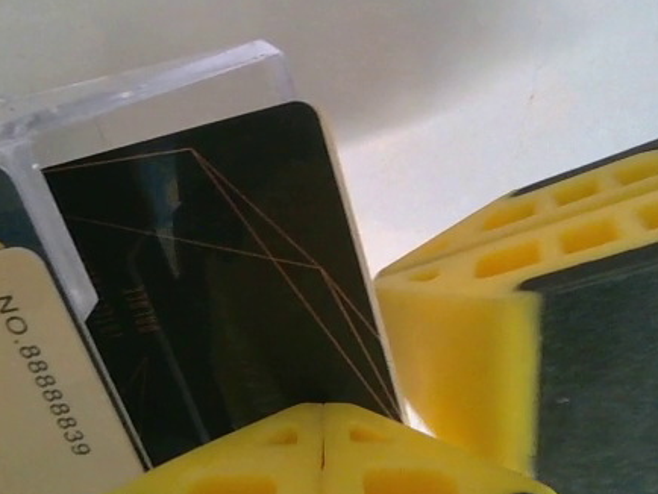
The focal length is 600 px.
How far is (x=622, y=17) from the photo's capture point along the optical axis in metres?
0.247

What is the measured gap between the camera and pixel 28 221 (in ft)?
0.213

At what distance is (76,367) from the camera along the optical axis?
7.4 centimetres

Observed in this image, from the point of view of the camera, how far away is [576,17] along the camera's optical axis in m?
0.227

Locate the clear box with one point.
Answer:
(132, 93)

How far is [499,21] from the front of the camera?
200mm

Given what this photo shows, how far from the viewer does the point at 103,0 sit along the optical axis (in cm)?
12.2

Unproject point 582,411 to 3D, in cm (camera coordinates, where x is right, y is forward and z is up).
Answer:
(3.3, 7.9, -2.1)

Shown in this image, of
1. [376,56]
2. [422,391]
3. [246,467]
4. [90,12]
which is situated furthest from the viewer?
[376,56]

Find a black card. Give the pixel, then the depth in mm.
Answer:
(238, 244), 81 mm

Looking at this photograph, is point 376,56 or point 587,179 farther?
point 376,56

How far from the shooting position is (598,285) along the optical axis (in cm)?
7.3

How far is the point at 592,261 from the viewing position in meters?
0.078

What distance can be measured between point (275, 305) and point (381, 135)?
10.3 cm

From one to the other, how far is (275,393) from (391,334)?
0.073ft

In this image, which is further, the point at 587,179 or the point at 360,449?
the point at 587,179

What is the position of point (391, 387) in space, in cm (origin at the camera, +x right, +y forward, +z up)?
(1.0, 9.4, -2.2)

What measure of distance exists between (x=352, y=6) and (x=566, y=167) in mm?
123
